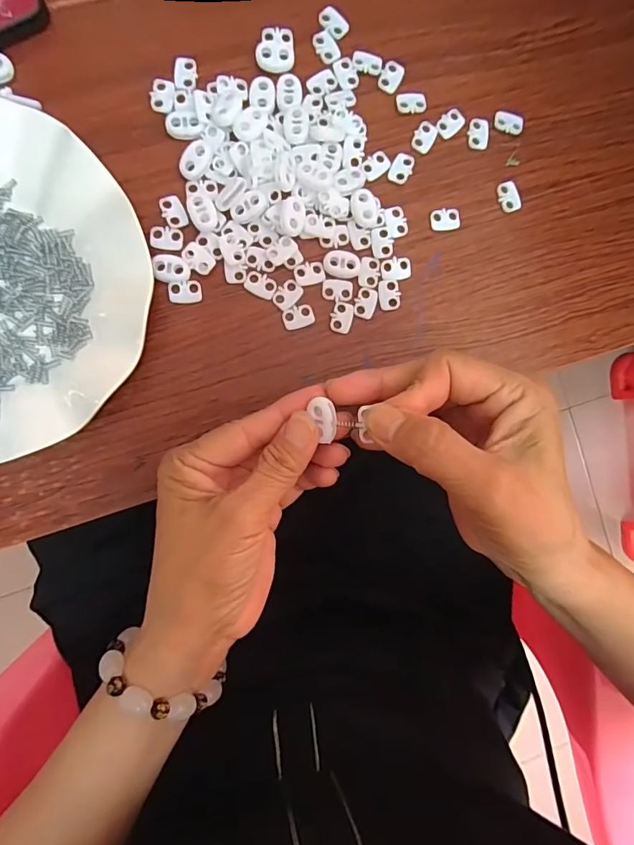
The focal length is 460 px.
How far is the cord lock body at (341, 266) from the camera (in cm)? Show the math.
Endpoints: (323, 264), (360, 264)
True size: about 2.3 cm
Size in pixels = 360 - 323 = 37 px
Distance from the camera = focal length * true size / size in pixels = 460 * 2.3 / 37 = 28.6 cm
